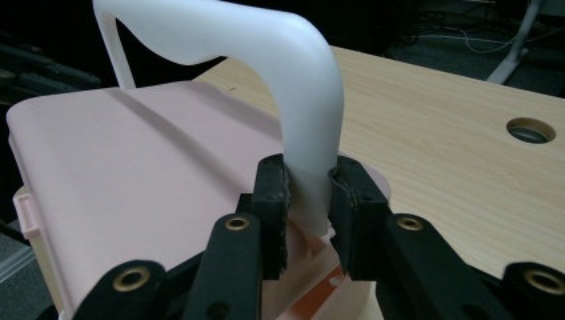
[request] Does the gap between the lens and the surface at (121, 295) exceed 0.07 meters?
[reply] no
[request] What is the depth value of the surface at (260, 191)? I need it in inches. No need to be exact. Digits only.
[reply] 3
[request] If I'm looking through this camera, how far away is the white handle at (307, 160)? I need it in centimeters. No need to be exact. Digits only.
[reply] 9
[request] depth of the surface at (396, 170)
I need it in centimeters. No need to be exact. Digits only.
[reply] 35
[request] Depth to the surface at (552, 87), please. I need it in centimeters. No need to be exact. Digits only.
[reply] 129
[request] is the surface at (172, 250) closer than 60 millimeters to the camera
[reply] no
